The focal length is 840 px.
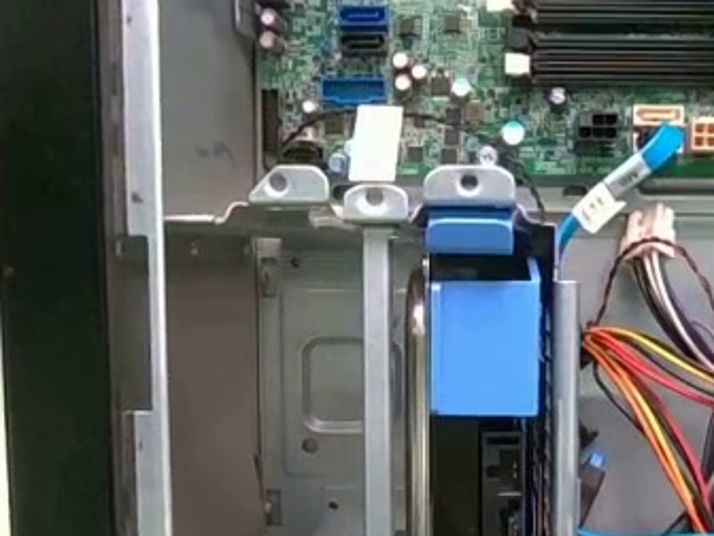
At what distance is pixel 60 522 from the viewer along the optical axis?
0.157 m

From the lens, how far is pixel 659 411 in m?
0.243

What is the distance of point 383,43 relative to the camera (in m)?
0.298

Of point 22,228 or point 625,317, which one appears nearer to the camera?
point 22,228

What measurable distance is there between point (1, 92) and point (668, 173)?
0.218 meters

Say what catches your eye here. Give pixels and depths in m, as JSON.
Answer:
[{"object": "disk", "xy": [483, 349], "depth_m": 0.162}]

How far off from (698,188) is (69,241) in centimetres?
22.3

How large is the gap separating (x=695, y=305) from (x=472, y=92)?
0.113 meters

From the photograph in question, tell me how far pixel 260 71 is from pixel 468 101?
7.5 cm

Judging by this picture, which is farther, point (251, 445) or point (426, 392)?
point (251, 445)

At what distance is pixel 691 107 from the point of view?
28.6 centimetres

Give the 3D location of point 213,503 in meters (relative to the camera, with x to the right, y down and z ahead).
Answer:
(-0.043, 0.071, 0.259)

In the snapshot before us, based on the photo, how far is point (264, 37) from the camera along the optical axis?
0.988ft

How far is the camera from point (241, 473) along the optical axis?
0.292m

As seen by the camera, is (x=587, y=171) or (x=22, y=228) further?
(x=587, y=171)

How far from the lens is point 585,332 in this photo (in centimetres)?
26.7

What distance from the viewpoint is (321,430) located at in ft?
1.069

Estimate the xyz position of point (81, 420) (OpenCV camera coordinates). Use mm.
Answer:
(-48, 27, 157)
